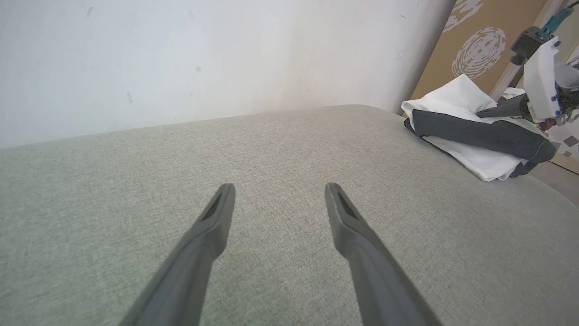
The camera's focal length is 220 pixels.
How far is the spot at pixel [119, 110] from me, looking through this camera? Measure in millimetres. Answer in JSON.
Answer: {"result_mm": 381}
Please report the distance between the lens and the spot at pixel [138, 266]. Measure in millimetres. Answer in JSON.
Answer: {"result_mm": 122}
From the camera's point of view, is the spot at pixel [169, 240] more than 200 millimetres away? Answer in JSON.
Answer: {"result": false}
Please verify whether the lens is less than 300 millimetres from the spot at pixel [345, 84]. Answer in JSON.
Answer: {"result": false}
